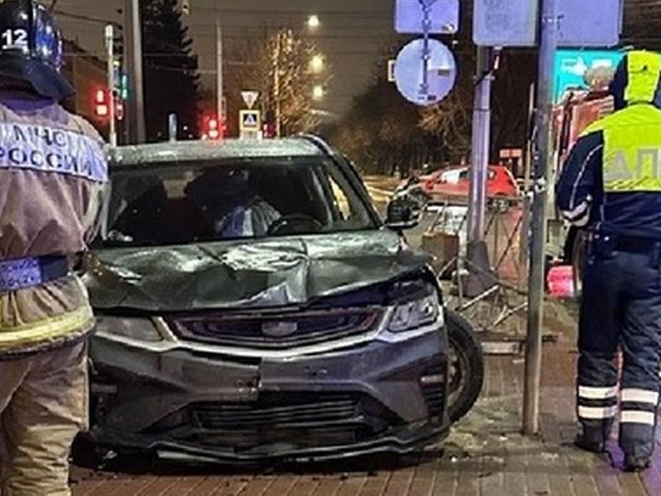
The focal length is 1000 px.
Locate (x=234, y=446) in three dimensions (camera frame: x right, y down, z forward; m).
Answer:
(-0.47, 0.97, 4.94)

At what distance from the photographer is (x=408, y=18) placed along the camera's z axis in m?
8.28

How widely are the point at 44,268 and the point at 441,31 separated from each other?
18.4ft

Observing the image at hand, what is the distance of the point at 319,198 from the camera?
6319mm

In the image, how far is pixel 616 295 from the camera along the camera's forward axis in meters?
5.34

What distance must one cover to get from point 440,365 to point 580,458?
1013 millimetres

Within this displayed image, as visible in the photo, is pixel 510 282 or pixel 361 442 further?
pixel 510 282

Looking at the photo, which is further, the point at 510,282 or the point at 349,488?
the point at 510,282

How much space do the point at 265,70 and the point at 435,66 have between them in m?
56.1

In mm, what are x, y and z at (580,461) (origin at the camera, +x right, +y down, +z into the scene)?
(1330, 1132, 5347)

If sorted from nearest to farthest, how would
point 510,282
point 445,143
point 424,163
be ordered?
point 510,282 < point 445,143 < point 424,163

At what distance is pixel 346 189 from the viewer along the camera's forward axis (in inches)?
245

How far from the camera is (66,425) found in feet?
11.4

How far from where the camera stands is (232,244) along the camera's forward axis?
567 centimetres

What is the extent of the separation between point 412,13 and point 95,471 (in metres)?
4.76

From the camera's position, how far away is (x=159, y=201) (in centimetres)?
614

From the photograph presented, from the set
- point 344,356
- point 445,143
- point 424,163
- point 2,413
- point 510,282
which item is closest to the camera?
point 2,413

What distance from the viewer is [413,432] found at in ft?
16.5

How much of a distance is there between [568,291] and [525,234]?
89.9 inches

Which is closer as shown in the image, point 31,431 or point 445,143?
point 31,431

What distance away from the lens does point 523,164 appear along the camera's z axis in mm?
20110

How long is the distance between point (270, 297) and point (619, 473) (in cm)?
202

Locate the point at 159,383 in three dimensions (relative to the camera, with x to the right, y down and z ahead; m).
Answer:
(-0.81, 0.64, 4.80)
